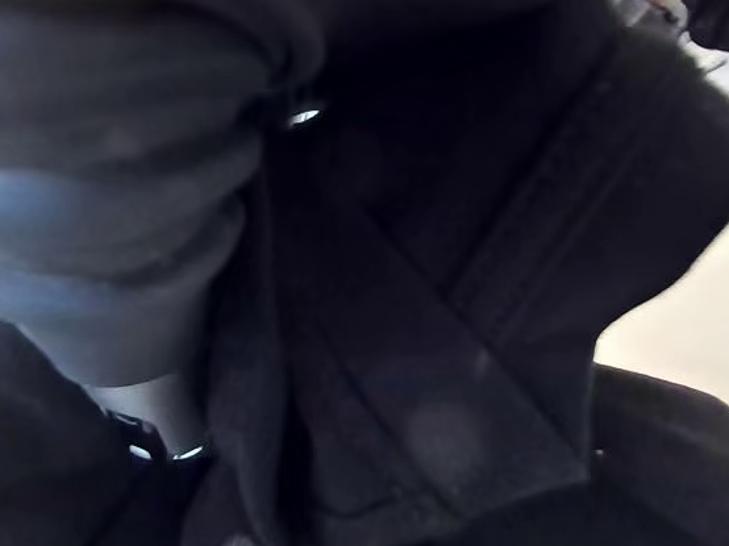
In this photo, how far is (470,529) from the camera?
7.6 cm

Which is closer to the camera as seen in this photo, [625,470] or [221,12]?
[221,12]

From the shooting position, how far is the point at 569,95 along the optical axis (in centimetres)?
5.7

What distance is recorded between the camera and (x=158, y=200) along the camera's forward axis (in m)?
0.04

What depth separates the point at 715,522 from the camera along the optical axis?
86 millimetres

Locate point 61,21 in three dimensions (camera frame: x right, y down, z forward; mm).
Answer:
(-26, -22, 33)

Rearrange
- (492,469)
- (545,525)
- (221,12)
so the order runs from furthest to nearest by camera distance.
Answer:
(545,525) > (492,469) > (221,12)

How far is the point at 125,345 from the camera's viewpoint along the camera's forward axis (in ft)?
0.19

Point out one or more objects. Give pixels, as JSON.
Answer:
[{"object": "dark cloth", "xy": [465, 338]}]

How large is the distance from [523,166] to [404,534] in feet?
0.19

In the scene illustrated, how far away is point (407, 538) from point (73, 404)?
70 millimetres

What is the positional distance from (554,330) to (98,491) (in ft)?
0.31

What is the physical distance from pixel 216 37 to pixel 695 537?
126 mm

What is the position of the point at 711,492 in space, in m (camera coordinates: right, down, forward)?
(0.076, 0.048, 0.088)

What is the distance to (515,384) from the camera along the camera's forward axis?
0.194ft

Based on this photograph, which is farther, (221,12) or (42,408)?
(42,408)

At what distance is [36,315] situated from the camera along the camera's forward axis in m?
0.05

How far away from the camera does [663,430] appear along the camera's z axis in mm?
98
